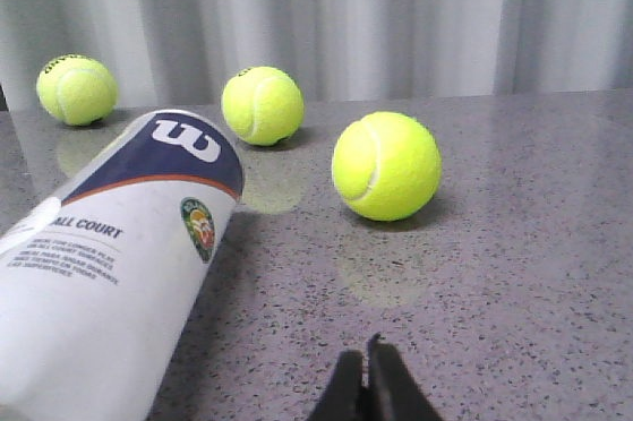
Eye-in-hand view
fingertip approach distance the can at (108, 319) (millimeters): 54
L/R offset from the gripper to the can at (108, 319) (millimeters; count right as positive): -80
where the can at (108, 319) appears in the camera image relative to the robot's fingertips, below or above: above
